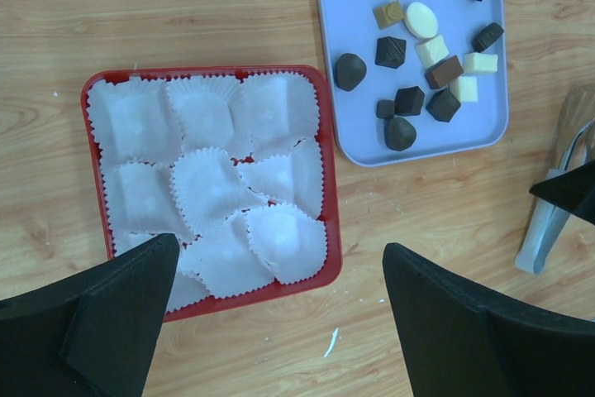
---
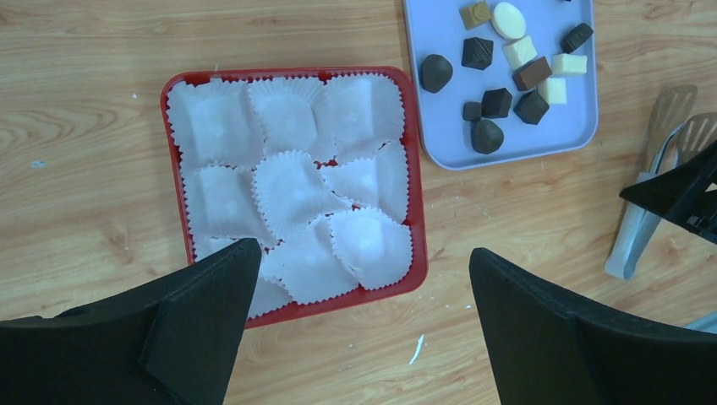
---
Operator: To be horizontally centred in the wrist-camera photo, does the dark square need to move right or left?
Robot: left
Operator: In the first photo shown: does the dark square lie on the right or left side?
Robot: right
